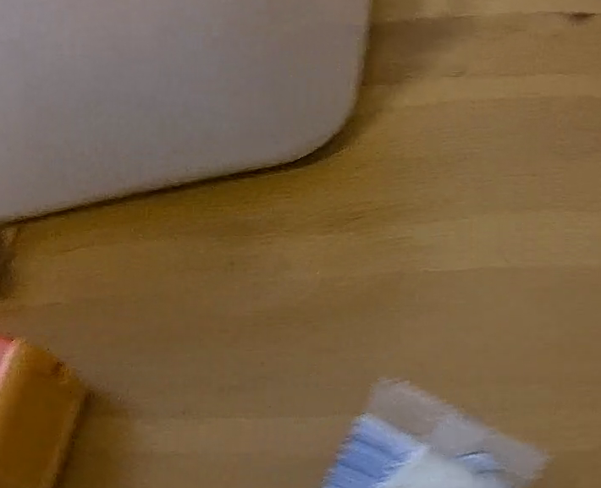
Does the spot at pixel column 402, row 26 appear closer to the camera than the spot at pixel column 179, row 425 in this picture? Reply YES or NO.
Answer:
NO
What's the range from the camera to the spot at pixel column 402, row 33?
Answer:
27.0 cm
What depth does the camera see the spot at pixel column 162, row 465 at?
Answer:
18.1 cm
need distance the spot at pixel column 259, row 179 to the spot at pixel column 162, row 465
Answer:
10.8 cm
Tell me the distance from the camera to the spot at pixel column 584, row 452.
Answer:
14.9 cm
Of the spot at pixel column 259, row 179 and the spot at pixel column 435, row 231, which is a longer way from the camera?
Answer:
the spot at pixel column 259, row 179
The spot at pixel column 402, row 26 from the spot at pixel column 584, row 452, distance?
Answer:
19.9 cm
